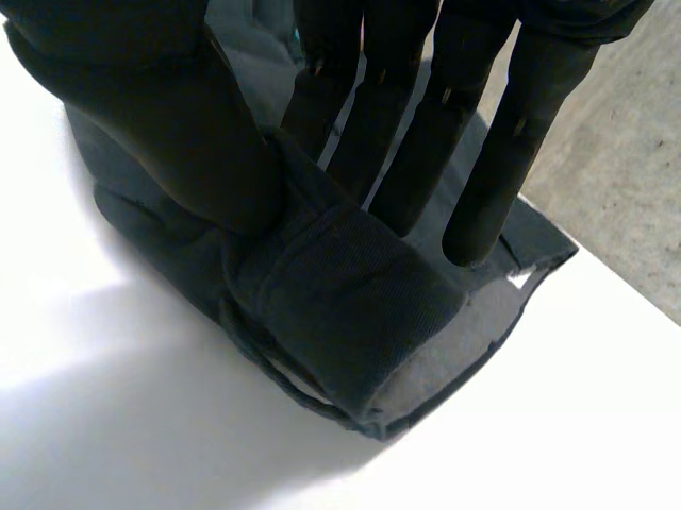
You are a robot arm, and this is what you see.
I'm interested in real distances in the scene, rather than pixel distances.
| measured distance pixel x=617, y=179 to pixel x=630, y=193 | 2.5 cm |
| viewer distance to pixel x=630, y=118 | 53.4 cm |
| estimated 3D distance, pixel x=605, y=68 to pixel x=582, y=230 | 21.5 cm |
| pixel x=555, y=215 distance from pixel x=661, y=182 | 12.9 cm |
| depth to pixel x=617, y=179 | 55.6 cm |
